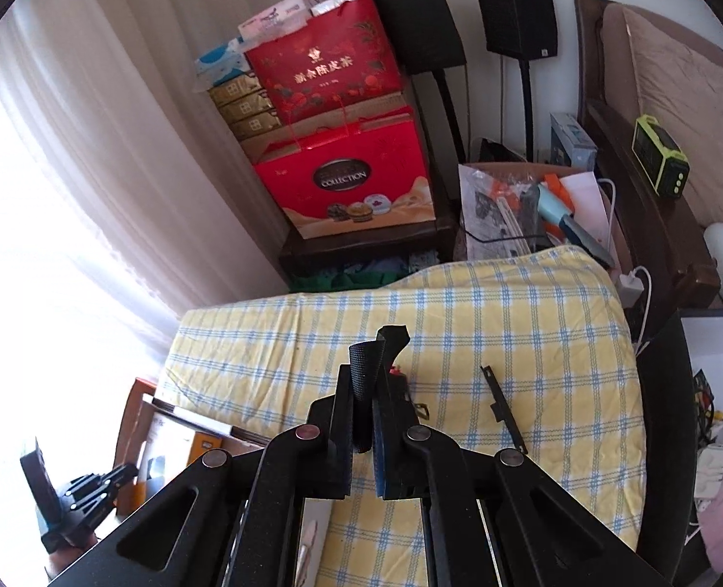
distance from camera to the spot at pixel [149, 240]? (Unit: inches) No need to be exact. Roughly 15 inches.
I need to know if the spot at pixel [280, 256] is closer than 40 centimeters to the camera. Nope.
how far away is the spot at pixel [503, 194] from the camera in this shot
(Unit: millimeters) Roughly 565 millimeters.
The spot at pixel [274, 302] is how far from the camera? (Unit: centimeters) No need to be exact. Roughly 38 centimeters.
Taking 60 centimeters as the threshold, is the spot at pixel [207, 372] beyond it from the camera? Nope.
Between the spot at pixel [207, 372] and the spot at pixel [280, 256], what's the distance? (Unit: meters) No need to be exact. Roughly 0.43 meters.
